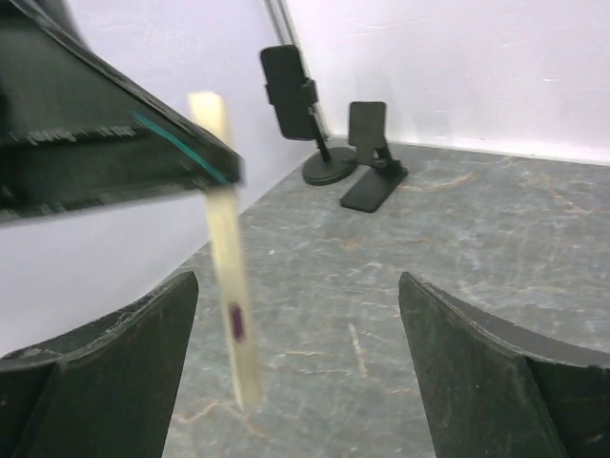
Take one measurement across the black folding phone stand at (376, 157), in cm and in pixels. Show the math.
Real span: about 16.1 cm
Edges: (371, 211), (382, 102)
Span in the image = sqrt((382 - 371)^2 + (211 - 102)^2) = 110 px
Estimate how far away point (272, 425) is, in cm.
37.3
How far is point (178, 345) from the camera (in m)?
0.13
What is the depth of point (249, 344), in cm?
16.8
